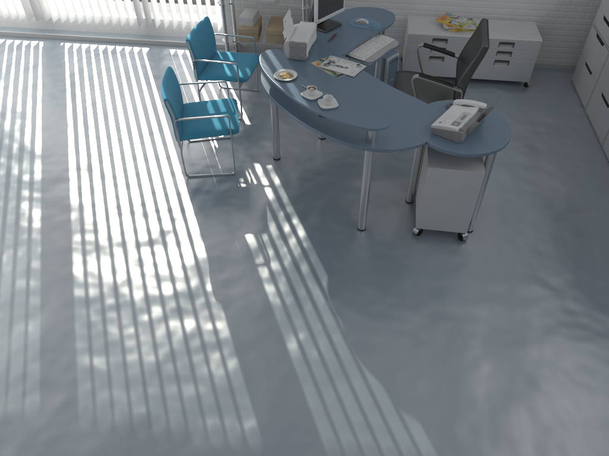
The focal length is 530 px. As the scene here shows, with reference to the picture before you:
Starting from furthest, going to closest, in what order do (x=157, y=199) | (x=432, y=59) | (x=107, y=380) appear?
(x=432, y=59) → (x=157, y=199) → (x=107, y=380)

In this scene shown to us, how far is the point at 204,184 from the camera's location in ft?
13.6

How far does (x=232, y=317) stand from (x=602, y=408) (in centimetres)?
211

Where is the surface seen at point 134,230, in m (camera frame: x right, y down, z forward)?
(-1.22, 0.01, 3.78)

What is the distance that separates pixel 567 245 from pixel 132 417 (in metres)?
3.00

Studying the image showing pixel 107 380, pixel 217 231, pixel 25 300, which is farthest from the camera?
pixel 217 231

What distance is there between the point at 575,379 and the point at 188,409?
2.12 meters

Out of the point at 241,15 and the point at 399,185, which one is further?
the point at 241,15

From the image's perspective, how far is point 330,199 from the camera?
401 centimetres

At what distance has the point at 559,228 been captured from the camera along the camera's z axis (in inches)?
149

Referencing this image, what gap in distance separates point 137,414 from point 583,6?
5.25 meters

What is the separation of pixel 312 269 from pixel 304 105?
3.49 ft

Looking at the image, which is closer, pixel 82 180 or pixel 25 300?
pixel 25 300

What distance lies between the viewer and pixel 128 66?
5.53m

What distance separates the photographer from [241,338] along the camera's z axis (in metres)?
3.12

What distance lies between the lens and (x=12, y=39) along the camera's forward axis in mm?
6002

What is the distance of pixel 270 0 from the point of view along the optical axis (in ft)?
16.5

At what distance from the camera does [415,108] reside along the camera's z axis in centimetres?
352

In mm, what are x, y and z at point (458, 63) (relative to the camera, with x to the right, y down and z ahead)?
(1240, -1321, 4238)

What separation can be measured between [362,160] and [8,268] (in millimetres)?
2729

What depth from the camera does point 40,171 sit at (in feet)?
14.0

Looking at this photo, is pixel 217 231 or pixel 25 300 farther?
pixel 217 231

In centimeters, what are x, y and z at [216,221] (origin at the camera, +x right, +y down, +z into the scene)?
(-64, -5, 384)
